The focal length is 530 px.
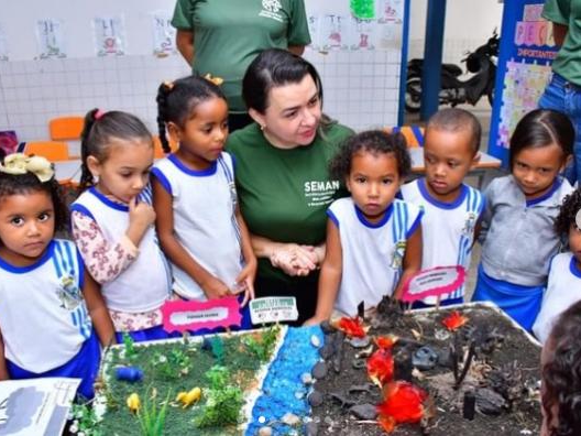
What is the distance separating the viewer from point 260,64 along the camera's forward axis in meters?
1.92

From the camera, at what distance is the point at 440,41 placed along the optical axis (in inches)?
328

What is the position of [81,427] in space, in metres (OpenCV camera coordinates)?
(-0.47, 0.48, 1.19)

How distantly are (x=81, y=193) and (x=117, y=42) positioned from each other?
3244mm

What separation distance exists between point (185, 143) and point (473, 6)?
32.7ft

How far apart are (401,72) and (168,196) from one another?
3727mm

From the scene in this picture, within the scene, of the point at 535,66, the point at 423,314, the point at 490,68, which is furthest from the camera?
the point at 490,68

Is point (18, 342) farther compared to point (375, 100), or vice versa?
point (375, 100)

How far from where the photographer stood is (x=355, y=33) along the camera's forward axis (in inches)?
190

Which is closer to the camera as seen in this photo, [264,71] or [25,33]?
[264,71]

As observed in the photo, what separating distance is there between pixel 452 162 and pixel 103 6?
12.4ft

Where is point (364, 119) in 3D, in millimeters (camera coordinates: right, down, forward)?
(728, -966, 5178)

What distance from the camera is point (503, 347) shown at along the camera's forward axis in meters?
1.46

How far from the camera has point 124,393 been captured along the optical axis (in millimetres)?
1310

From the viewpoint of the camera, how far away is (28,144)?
4.55 m

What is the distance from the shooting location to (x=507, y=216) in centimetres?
206

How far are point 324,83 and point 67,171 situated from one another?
2.44 m

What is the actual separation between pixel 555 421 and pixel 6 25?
5100 millimetres

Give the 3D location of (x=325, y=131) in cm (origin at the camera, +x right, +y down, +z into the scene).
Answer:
(14, -34, 209)

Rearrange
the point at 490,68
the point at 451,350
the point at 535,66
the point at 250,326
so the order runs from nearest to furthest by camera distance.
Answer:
the point at 451,350
the point at 250,326
the point at 535,66
the point at 490,68

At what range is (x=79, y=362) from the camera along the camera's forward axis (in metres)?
1.73

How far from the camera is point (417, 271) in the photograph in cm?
194

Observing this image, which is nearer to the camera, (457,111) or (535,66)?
(457,111)
